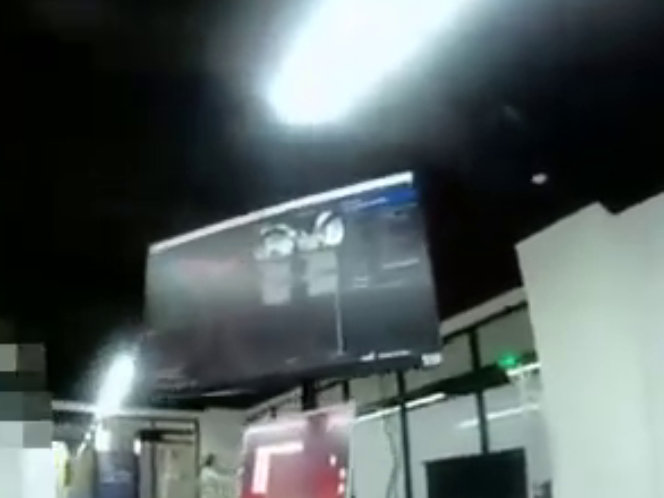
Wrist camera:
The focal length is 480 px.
Say the depth of pixel (x=662, y=347). Report lengths in m.
Roughly 2.29m
Say the depth of pixel (x=470, y=123). Report lengths in m.
Roughly 2.36m
Say the depth of pixel (x=372, y=433). Report lengths in m.
Roughly 4.77m
Say the depth of pixel (x=447, y=105). Report lengths in m.
Roughly 2.27m
Say the depth of pixel (x=449, y=186). Report lengths in m.
Roughly 2.78m
Say the depth of pixel (x=361, y=112). Report lengths in m.
Roughly 2.32m
What's the camera's distance to pixel (x=653, y=331), in m?
Roughly 2.37m
